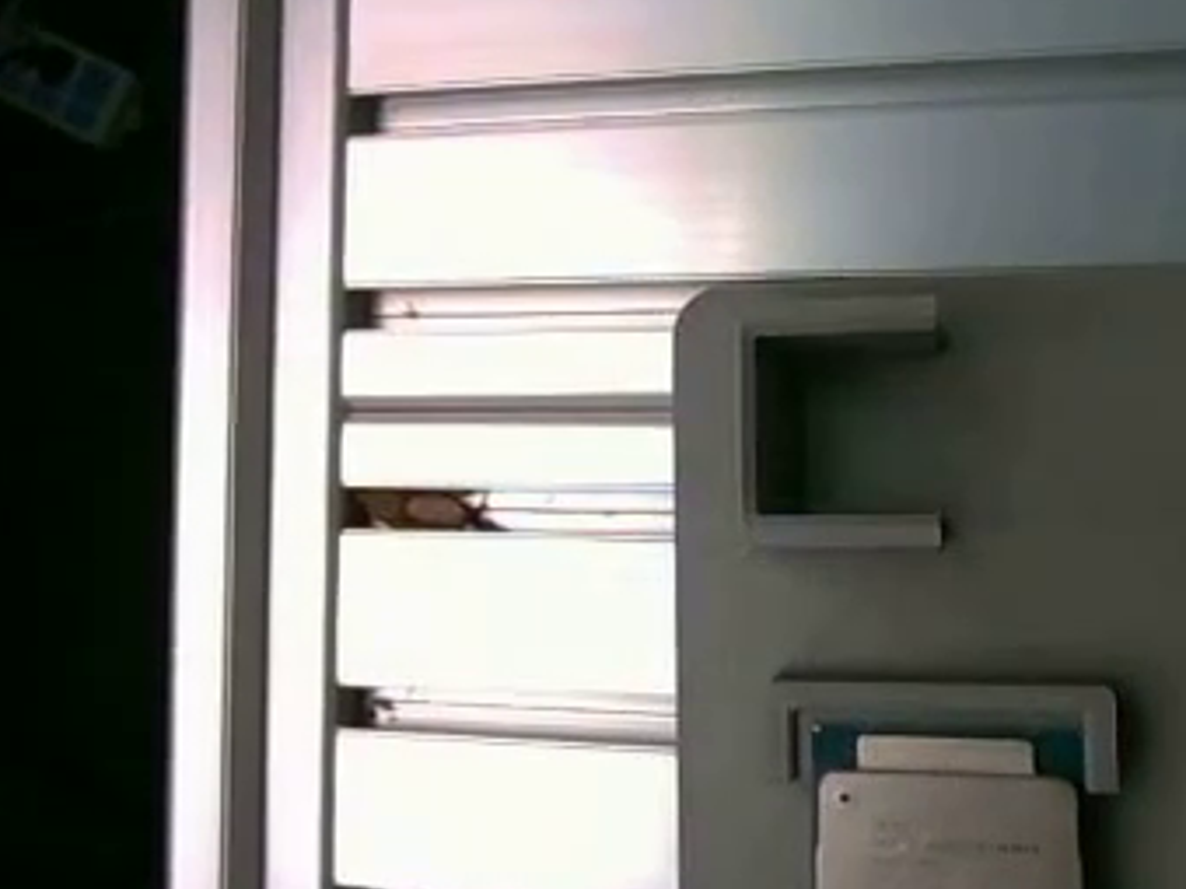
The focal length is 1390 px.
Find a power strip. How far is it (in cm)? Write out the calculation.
Location: (43, 75)
Opposite edges: (11, 108), (47, 32)
Size in the image = √((47 − 11)² + (108 − 32)²) = 84 px
Real size ≈ 8.4 cm
Depth = focal length × real size ÷ size in the image = 1390 × 8.4 ÷ 84 = 139.0 cm
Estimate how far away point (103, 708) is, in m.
1.314
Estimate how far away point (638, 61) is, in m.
0.263
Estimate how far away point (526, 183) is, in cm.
26.8
